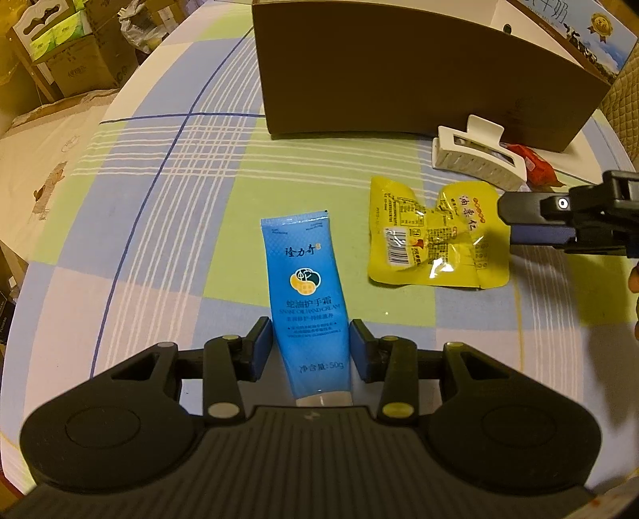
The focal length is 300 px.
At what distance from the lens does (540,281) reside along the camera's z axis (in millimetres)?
188

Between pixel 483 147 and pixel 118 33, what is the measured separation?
1216 mm

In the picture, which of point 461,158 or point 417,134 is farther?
point 417,134

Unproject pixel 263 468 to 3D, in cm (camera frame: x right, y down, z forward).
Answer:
(-0.9, 3.9, 4.4)

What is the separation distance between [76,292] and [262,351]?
0.173m

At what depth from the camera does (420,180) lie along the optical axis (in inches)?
8.91

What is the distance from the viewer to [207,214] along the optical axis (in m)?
0.208

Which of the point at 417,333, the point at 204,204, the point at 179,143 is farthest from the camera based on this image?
the point at 179,143

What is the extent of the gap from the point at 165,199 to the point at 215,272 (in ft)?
0.265

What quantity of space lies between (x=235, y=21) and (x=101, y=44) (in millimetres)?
720

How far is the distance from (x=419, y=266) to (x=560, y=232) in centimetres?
10.9

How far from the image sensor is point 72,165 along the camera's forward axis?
23.66 inches

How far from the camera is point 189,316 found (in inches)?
6.91

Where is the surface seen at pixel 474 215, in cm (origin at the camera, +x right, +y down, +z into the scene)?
(11.7, -2.8, 19.2)

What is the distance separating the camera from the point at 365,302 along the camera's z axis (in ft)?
0.598

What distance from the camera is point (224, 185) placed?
220mm

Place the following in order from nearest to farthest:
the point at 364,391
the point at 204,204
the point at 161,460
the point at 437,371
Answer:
the point at 161,460
the point at 437,371
the point at 364,391
the point at 204,204

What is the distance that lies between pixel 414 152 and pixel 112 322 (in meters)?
0.275

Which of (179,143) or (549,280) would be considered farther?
(179,143)

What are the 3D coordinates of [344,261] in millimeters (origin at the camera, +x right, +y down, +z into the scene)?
(20, 4, 194)

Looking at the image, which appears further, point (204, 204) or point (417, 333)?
point (204, 204)

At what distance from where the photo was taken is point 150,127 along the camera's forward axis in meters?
0.250

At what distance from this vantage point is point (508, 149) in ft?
0.771
